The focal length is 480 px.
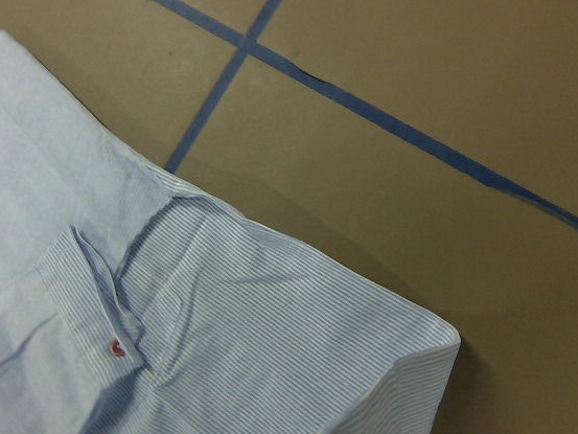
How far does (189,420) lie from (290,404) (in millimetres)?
68

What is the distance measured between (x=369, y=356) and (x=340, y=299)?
38mm

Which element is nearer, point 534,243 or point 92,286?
point 534,243

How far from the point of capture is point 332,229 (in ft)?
1.04

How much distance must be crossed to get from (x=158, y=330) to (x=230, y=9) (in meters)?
0.24

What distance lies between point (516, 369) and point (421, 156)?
0.451 feet

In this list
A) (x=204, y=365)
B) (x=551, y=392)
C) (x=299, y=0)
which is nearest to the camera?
(x=551, y=392)

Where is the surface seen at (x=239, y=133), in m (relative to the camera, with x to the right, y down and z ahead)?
(-0.035, -0.060, 0.344)

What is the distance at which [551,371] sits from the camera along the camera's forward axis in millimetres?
277

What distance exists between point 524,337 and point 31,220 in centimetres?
35.6

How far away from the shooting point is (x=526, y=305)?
0.28 m

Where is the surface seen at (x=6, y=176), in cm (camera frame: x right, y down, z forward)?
(-23.0, -3.3, 38.7)

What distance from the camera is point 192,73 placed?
0.36 meters

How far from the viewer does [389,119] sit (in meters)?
0.32

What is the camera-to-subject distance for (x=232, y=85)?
1.151ft

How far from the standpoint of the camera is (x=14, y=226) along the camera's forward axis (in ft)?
1.24

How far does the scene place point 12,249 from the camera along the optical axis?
1.232 feet

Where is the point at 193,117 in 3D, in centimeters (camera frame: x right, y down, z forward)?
(-7.0, -7.4, 35.5)

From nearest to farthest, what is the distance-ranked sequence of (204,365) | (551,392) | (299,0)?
(551,392)
(204,365)
(299,0)

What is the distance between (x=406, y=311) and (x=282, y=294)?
79 mm

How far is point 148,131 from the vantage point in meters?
0.36

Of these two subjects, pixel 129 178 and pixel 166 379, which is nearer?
pixel 166 379

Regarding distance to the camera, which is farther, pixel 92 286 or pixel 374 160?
pixel 92 286
